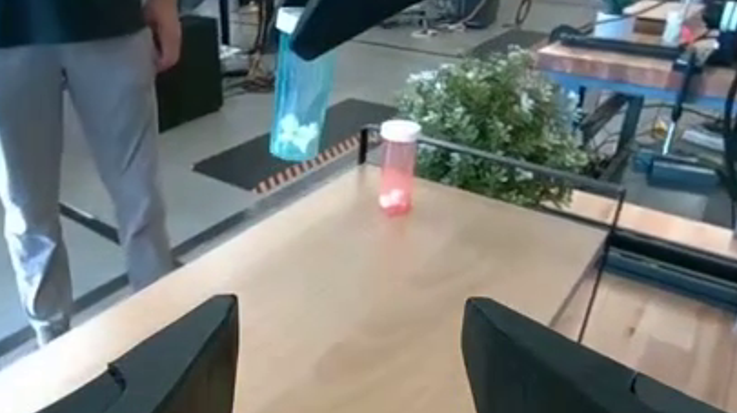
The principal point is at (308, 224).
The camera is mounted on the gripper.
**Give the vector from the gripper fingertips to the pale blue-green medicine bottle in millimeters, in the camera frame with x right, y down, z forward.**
[-15, -74, 129]

